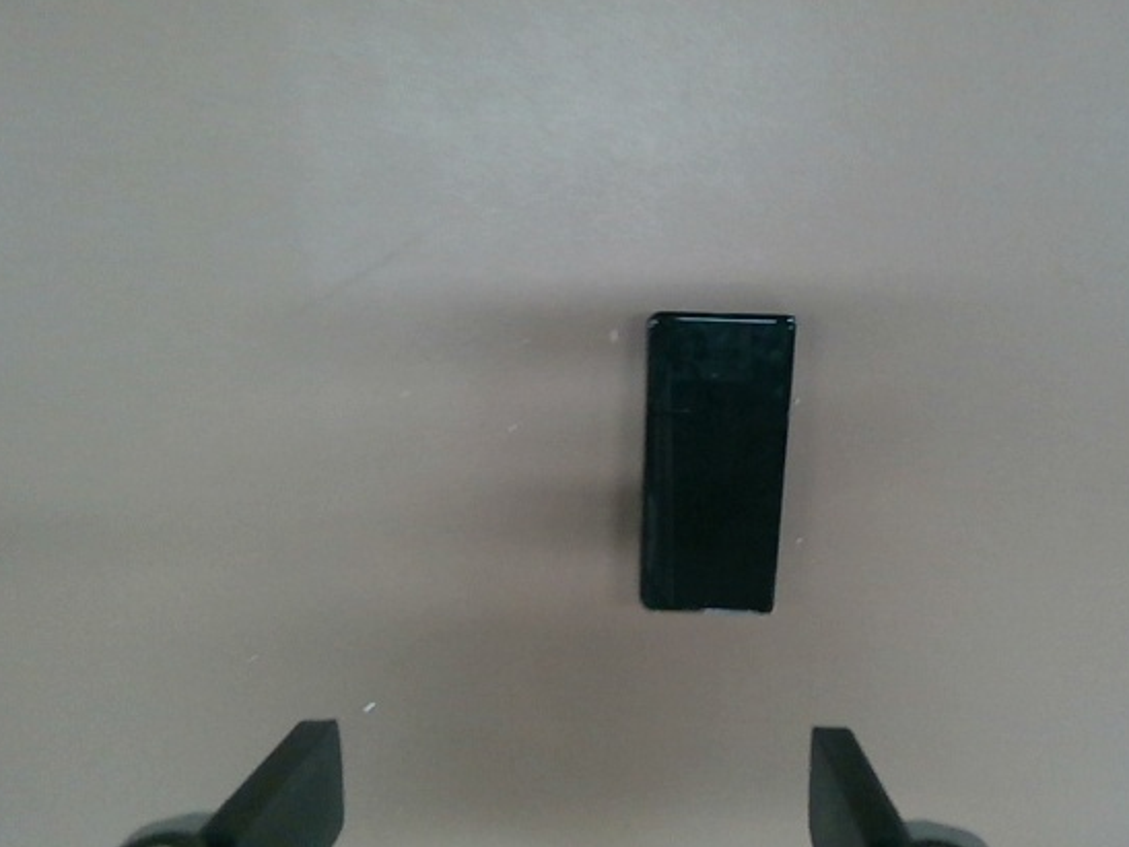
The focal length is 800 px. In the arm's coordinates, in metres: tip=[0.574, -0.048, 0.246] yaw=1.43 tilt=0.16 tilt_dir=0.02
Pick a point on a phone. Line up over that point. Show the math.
Phone: at (713, 462)
Where the gripper would land: (596, 441)
Gap right in the image ≈ 0.058 m
Gap up in the image ≈ -0.009 m
Image right, in the arm's axes = (cos(yaw), sin(yaw)) = (cos(1.43), sin(1.43)) = (0.140, 0.990)
Image up, in the arm's axes = (-sin(yaw), cos(yaw)) = (-0.990, 0.140)
Move = gap right · image right + gap up · image up = 0.058 · (0.140, 0.990) + (-0.009) · (-0.990, 0.140) = (0.017, 0.056) m
Goal = tip + move = (0.574, -0.048) + (0.017, 0.056) = (0.591, 0.008) m
Distance to move = √(0.017² + 0.056²) = 0.059 m
Lined up before the move (within 0.02 m)? 0.059 ≥ 0.02, so no
